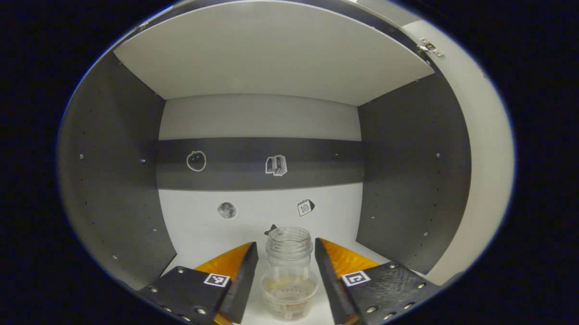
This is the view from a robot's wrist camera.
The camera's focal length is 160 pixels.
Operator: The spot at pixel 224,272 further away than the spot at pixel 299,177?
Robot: No
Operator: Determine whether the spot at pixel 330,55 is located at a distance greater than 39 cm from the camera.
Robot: No
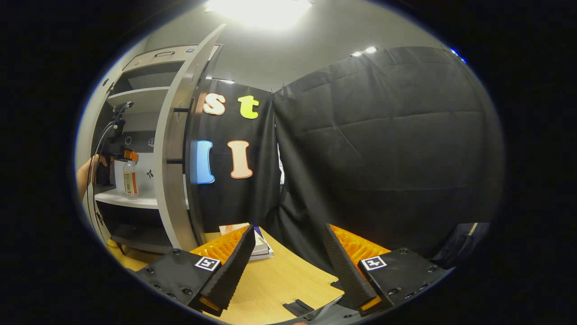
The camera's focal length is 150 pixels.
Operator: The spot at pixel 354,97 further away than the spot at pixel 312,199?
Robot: No
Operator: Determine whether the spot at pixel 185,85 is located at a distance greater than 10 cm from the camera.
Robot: Yes
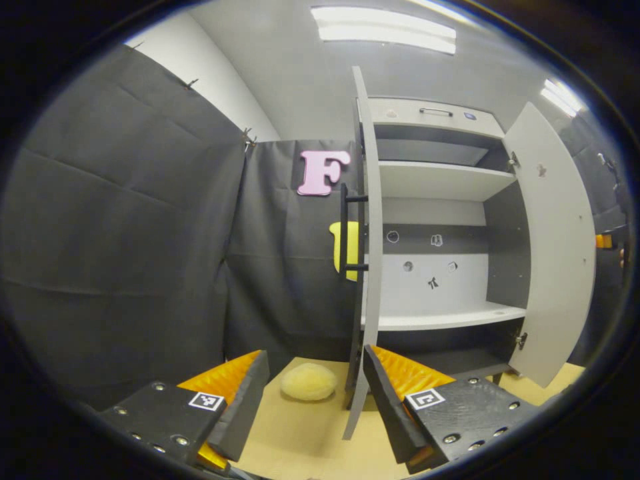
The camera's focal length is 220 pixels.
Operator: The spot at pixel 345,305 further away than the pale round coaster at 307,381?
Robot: Yes
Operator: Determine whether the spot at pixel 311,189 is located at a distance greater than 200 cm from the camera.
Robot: No
